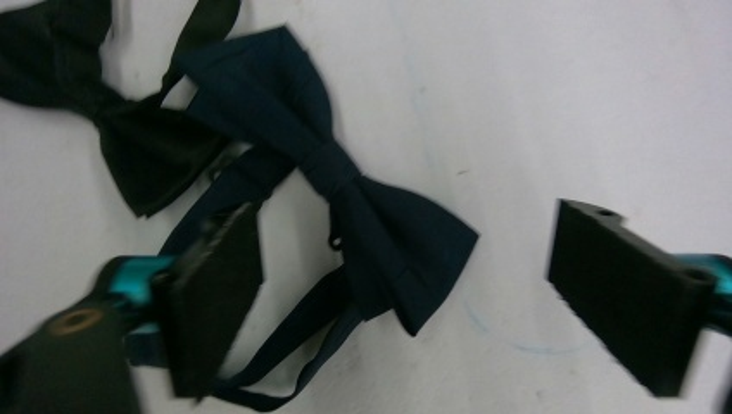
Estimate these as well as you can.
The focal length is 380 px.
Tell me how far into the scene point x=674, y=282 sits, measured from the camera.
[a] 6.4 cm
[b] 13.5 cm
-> [a] 6.4 cm
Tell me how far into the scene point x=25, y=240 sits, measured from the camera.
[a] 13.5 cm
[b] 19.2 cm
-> [a] 13.5 cm
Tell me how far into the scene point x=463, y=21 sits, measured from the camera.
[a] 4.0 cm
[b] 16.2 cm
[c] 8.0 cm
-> [b] 16.2 cm
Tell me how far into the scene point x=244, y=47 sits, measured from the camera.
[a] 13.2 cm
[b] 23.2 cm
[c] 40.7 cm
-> [a] 13.2 cm
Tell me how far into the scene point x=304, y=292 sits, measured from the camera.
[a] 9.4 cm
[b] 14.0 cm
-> [b] 14.0 cm
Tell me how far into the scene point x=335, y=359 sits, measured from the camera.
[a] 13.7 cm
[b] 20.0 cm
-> [a] 13.7 cm
